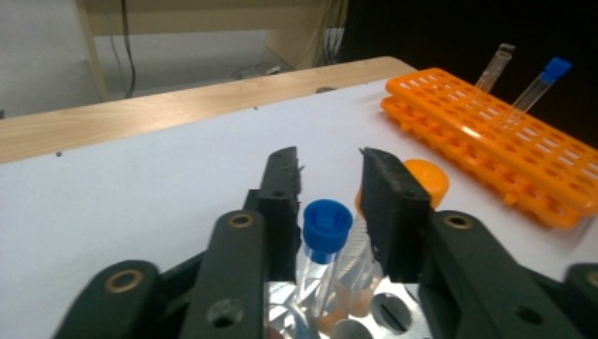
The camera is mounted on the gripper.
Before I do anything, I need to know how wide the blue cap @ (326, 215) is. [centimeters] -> Approximately 1.2 centimeters.
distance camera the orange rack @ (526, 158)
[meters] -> Approximately 0.305 meters.
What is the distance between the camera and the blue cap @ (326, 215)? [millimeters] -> Approximately 89 millimeters.
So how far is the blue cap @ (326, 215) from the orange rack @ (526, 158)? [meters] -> Approximately 0.310 meters.
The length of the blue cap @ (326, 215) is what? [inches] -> Approximately 0.7 inches.
